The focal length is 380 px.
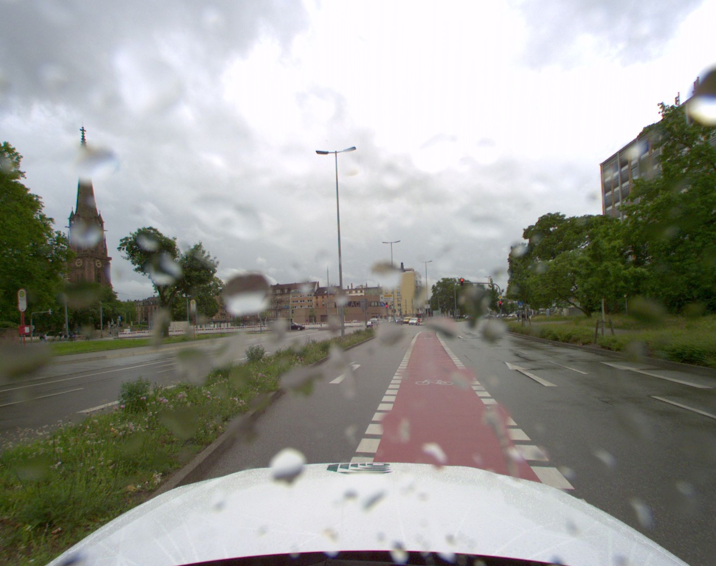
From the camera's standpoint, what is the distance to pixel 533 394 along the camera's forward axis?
24.4 feet

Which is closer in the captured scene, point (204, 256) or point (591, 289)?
point (591, 289)

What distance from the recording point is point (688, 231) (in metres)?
25.8

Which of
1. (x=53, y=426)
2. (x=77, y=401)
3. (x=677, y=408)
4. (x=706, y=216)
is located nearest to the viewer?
(x=53, y=426)

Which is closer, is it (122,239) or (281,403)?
(281,403)

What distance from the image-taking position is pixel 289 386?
865cm

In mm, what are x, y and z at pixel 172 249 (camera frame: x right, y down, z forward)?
(-18279, -3128, 37885)

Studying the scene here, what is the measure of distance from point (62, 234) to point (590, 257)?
161 feet

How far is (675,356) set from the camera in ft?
38.3

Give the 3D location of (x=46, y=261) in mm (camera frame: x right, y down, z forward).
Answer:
(-33859, -2189, 41638)

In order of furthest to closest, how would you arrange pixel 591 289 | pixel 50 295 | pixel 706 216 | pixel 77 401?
pixel 50 295 → pixel 706 216 → pixel 591 289 → pixel 77 401

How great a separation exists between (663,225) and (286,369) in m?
28.4

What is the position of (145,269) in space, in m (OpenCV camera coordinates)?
(-20.60, -1.16, 37.06)

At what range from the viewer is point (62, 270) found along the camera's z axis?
4108cm

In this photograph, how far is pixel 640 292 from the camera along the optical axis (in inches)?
1194

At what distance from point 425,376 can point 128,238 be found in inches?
1418

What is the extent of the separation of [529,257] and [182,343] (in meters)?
65.1

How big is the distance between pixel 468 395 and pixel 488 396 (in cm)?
38

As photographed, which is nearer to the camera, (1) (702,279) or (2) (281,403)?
(2) (281,403)

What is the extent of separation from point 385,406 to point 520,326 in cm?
2903

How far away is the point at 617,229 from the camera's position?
29767 mm

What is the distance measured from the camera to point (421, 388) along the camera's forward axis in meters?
8.27

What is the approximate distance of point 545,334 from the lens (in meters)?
24.0
